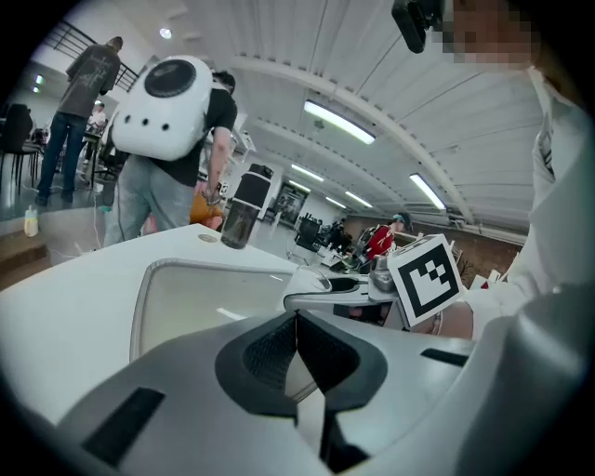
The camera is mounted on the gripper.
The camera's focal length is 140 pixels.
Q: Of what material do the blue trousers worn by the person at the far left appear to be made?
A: Denim
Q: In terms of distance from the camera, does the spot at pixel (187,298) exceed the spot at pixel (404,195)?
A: nope
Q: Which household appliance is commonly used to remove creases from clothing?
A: An iron
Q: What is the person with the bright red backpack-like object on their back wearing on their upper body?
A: A dark shirt; the backpack-like object is white.
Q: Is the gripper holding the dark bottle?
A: No, it is not.
